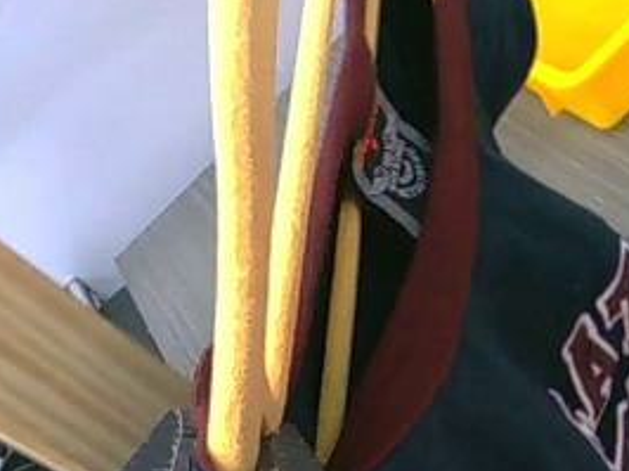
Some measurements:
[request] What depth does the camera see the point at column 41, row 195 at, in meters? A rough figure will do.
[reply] Its depth is about 0.82 meters.
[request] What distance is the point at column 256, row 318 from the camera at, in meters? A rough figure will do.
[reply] Close to 0.12 meters.
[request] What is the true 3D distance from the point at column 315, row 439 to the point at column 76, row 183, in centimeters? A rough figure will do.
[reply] It comes to 70 centimeters.
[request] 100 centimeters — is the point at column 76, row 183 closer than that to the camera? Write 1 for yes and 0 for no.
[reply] 1
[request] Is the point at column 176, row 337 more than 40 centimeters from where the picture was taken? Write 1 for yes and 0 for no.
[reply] 1
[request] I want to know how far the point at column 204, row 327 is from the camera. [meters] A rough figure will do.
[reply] The point at column 204, row 327 sits about 0.73 meters away.
